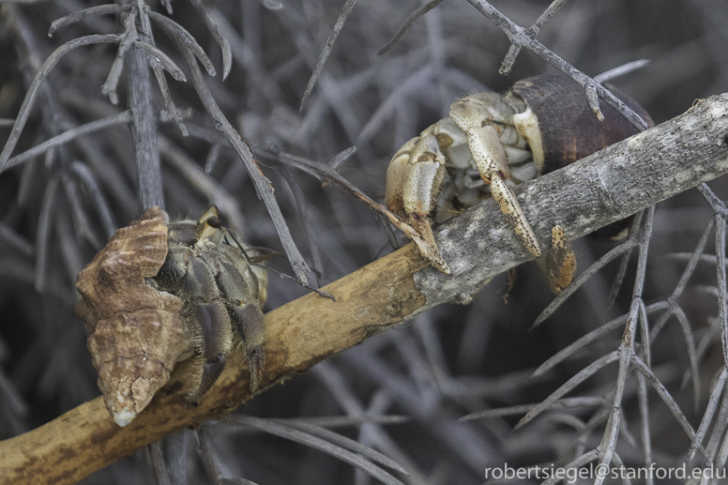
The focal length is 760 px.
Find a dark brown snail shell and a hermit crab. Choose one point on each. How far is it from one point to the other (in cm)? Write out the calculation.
Dark brown snail shell: pixel (577, 127), depth ≈ 14.2 cm
Hermit crab: pixel (502, 158), depth ≈ 14.0 cm
Difference across the image ≈ 1.5 cm
Depth difference = 14.2 - 14.0 = 0.2 cm
Distance = √(difference across the image² + depth difference²) = √(1.5² + 0.2²) = 1.5 cm
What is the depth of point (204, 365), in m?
0.130
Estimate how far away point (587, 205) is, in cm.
12.9
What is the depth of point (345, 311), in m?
0.137
